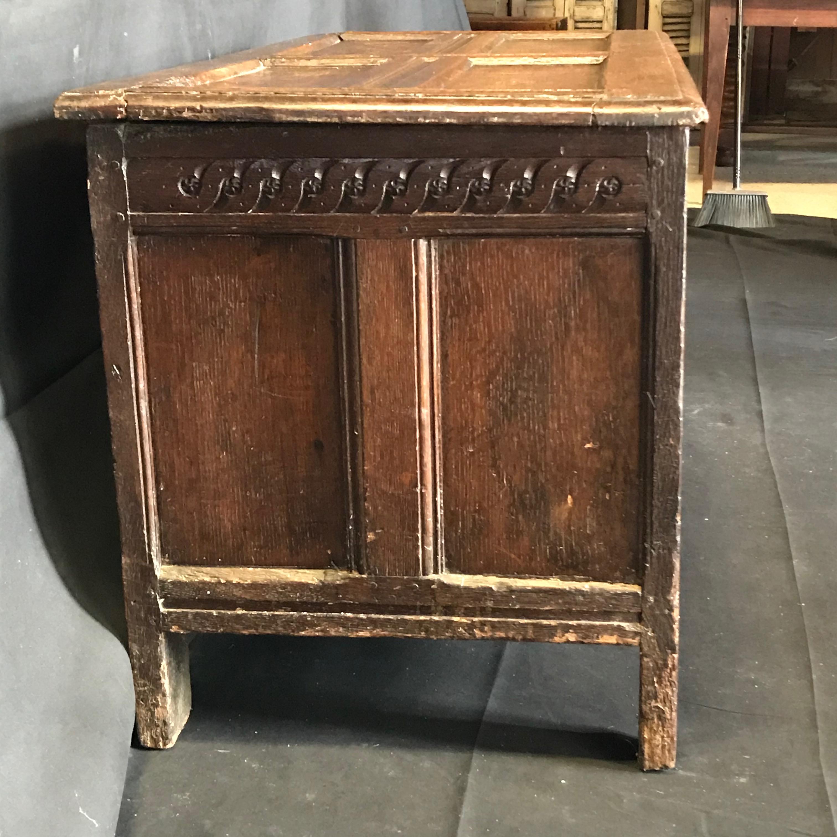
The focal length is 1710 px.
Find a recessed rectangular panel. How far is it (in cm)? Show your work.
Position in the image: (540, 406)
Edges: (537, 240), (545, 574)
Size in the image = sqrt((545 - 537)^2 + (574 - 240)^2) = 334 px
Physical size ≈ 31.6 cm
Depth = focal length * physical size / size in the image = 1710 * 31.6 / 334 = 161.8 cm
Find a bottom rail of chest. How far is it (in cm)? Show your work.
Position in the image: (396, 619)
Edges: (128, 619), (676, 636)
Size in the image = sqrt((676 - 128)^2 + (636 - 619)^2) = 548 px
Physical size ≈ 54.0 cm
Depth = focal length * physical size / size in the image = 1710 * 54.0 / 548 = 168.5 cm
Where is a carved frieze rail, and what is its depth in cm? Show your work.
Position in the image: (387, 186)
Edges: (132, 182), (643, 186)
Size in the image = sqrt((643 - 132)^2 + (186 - 182)^2) = 511 px
Physical size ≈ 46.5 cm
Depth = focal length * physical size / size in the image = 1710 * 46.5 / 511 = 155.6 cm
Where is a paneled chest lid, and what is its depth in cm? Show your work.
Position in the image: (417, 80)
Edges: (55, 105), (688, 75)
Size in the image = sqrt((688 - 55)^2 + (105 - 75)^2) = 634 px
Physical size ≈ 61.1 cm
Depth = focal length * physical size / size in the image = 1710 * 61.1 / 634 = 164.8 cm
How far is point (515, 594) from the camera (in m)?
1.659
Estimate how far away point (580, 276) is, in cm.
157.1
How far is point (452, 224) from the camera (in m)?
1.562
